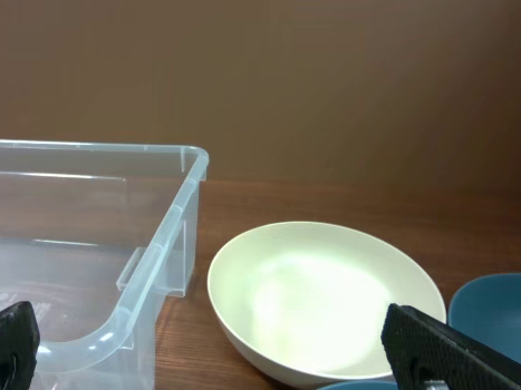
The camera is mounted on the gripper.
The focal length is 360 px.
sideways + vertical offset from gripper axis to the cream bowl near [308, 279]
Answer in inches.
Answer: Move the gripper 3.7 inches to the right and 7.2 inches down.
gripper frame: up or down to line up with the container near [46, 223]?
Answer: In the tool frame, pointing straight at the container near [46, 223] requires the gripper to move down.
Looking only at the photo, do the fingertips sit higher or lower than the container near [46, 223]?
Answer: The fingertips are lower in the photo.
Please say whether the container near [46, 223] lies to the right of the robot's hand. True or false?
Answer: false
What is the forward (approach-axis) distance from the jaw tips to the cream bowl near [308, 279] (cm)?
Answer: The cream bowl near [308, 279]: 24.6 centimeters.
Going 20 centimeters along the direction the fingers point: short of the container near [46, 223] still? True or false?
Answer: true
